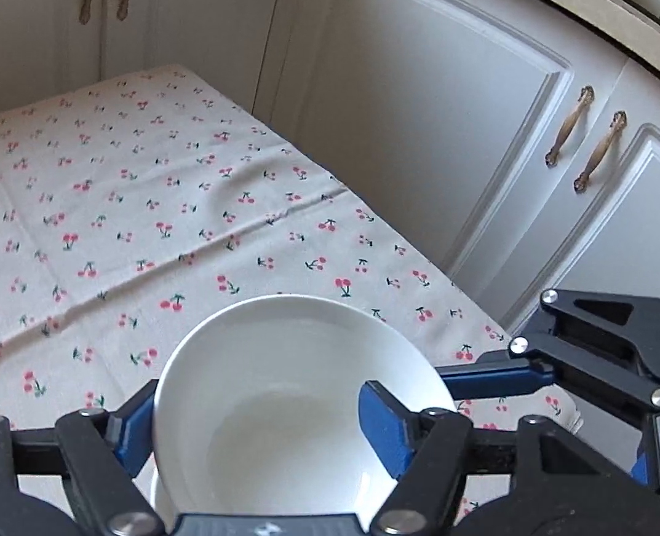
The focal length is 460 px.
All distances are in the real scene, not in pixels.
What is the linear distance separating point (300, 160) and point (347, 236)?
111 mm

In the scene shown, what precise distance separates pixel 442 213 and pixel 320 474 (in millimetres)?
711

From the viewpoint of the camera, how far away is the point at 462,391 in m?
0.171

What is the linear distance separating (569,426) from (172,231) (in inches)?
14.03

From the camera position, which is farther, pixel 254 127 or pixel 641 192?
pixel 641 192

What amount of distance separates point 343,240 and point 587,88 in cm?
45.7

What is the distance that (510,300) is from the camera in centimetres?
77.4

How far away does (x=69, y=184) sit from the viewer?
345 mm

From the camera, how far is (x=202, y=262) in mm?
328

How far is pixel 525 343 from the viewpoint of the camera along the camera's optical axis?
16.7cm

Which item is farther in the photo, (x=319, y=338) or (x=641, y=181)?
(x=641, y=181)

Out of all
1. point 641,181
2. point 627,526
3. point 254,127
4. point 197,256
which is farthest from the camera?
point 641,181

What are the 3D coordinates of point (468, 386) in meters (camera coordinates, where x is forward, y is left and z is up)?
(0.170, -0.055, -0.046)

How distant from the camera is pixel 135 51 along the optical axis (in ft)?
2.199

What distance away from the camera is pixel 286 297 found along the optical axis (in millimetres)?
162

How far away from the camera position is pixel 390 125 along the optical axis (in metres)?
0.805

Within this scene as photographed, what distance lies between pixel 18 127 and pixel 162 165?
0.173 meters

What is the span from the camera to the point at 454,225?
0.808m

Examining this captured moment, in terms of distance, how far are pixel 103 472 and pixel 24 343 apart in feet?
0.758

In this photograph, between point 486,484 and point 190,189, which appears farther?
point 190,189

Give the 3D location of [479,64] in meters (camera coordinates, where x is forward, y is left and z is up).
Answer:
(0.643, -0.242, 0.316)

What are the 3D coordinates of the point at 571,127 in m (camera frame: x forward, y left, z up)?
(0.575, -0.353, 0.201)

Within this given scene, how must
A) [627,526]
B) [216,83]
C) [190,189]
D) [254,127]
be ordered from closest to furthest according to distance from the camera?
[627,526]
[190,189]
[254,127]
[216,83]
